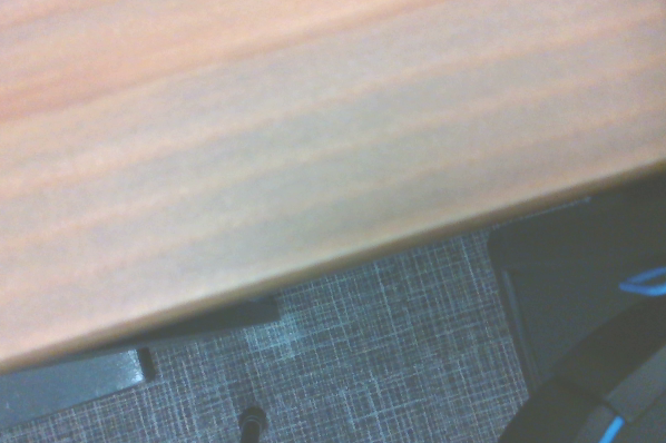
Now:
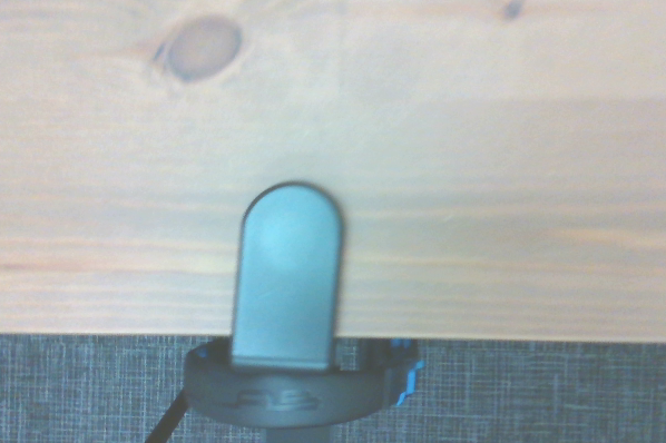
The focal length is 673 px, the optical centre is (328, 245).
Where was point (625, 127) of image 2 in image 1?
out of view
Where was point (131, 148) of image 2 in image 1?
out of view
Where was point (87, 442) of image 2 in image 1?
out of view
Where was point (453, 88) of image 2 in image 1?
out of view
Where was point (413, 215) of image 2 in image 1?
out of view
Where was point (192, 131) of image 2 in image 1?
out of view
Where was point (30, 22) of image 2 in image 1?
out of view
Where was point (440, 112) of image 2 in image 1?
out of view
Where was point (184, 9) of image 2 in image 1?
out of view
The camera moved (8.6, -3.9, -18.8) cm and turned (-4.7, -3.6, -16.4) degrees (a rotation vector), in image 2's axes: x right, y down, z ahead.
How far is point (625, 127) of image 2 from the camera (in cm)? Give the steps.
In image 1: out of view, so can't triangulate
Depth by eye ≈ 24.7 cm
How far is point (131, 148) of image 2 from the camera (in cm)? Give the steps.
In image 1: out of view, so can't triangulate
Depth by eye ≈ 25.7 cm
